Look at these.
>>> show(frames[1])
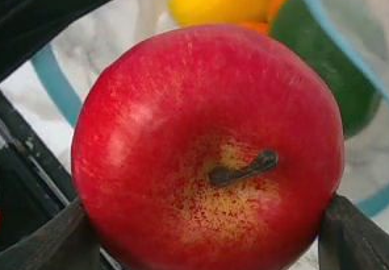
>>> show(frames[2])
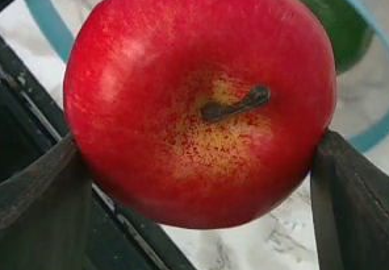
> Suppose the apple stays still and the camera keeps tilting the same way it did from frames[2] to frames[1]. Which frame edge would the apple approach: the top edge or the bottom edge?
the bottom edge
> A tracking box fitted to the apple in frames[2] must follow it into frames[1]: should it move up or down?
down
